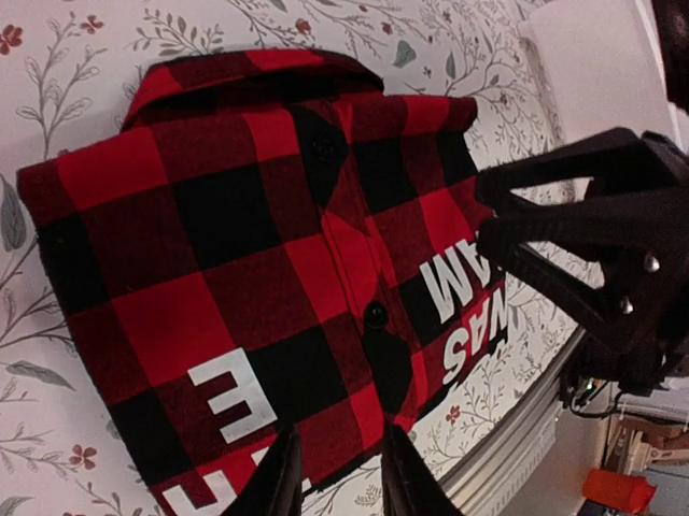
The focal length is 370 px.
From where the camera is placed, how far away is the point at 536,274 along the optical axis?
0.388ft

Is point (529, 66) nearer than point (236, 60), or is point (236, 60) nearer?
point (236, 60)

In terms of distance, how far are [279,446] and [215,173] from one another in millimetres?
108

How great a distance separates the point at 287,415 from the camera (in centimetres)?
14.7

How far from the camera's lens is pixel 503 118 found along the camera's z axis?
1.101ft

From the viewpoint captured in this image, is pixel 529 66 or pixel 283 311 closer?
pixel 283 311

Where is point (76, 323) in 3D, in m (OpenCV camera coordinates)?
(-0.101, 0.027, 0.114)

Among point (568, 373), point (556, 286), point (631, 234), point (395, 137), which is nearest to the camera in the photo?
point (631, 234)

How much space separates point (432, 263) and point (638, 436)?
1.42 m

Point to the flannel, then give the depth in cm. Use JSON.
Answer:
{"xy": [248, 258], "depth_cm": 14.9}

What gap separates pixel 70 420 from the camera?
0.13 metres

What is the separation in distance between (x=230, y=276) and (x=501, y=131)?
30.7 cm

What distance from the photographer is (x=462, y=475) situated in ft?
0.97

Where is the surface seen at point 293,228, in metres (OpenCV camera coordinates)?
(-0.021, -0.011, 0.160)

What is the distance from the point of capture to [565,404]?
1.410 ft

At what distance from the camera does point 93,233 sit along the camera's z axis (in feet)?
0.39

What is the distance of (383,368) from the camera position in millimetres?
174

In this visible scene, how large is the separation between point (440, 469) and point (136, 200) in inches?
12.11
